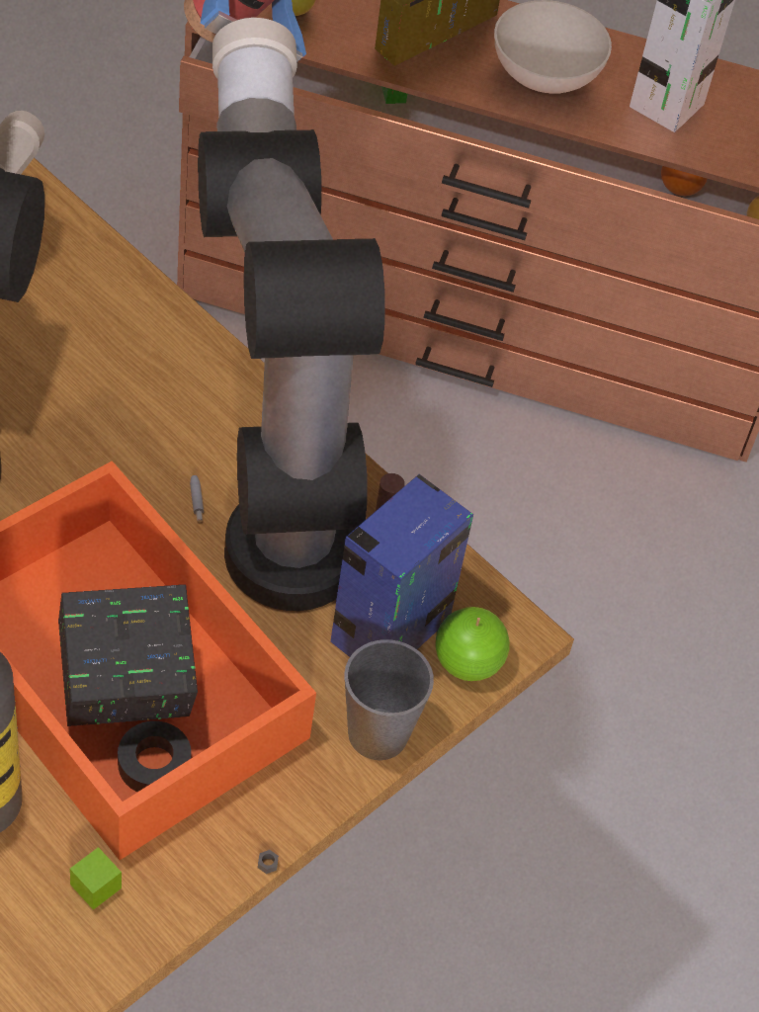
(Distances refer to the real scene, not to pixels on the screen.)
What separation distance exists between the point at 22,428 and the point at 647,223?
39.11 inches

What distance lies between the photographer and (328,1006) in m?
2.44

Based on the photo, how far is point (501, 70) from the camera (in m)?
2.69

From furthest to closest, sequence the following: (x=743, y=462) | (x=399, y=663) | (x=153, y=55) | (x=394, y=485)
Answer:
1. (x=153, y=55)
2. (x=743, y=462)
3. (x=394, y=485)
4. (x=399, y=663)

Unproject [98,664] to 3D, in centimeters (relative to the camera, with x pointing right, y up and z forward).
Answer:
(-23.1, -13.0, 170.1)

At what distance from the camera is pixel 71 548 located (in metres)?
1.89

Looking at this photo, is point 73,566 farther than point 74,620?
Yes

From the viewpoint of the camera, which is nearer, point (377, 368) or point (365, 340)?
point (365, 340)

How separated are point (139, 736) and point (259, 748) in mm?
104

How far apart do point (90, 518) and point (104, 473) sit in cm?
5.5

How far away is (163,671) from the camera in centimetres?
170.8

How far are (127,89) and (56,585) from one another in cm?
166.2

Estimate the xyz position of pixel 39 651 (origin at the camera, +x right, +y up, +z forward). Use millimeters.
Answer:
(-299, -128, 1820)

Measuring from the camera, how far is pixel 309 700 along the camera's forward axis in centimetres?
174.1

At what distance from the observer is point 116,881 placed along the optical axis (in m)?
1.68

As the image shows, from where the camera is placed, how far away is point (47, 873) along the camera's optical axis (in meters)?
1.70

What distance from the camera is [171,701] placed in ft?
5.65
